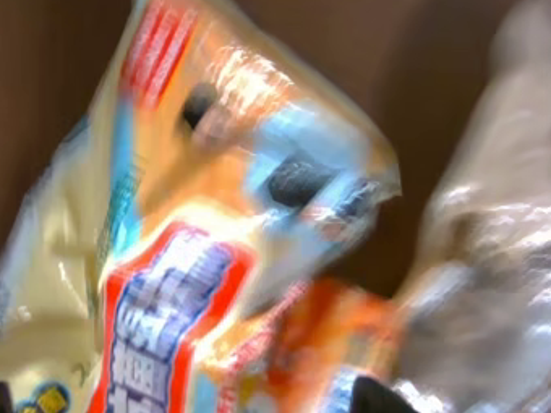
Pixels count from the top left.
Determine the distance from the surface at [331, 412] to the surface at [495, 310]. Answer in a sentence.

The distance separating the surface at [331, 412] and the surface at [495, 310] is roughly 10.3 centimetres.

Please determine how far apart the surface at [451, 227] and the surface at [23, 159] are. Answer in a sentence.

The Euclidean distance from the surface at [451, 227] to the surface at [23, 159] measures 18.5 centimetres.

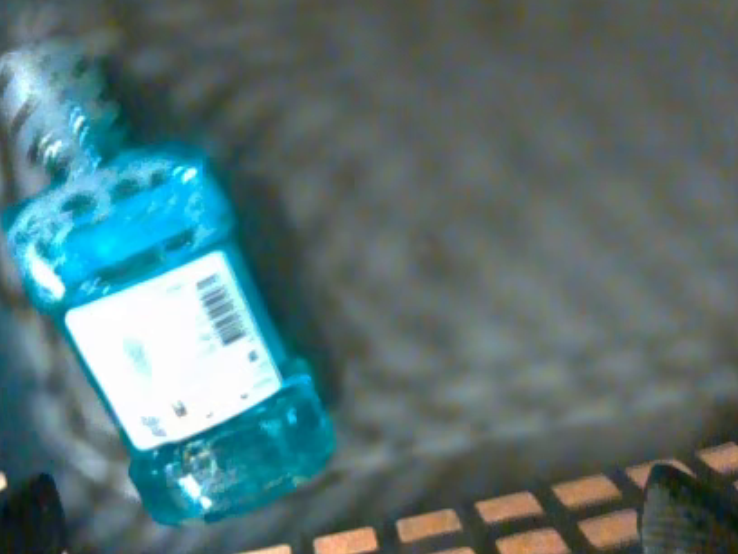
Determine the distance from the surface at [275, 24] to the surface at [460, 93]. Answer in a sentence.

The distance separating the surface at [275, 24] and the surface at [460, 93] is roughly 7.5 centimetres.

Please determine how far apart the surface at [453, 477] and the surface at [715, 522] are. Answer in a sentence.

The Euclidean distance from the surface at [453, 477] to the surface at [715, 522] measures 20.0 centimetres.

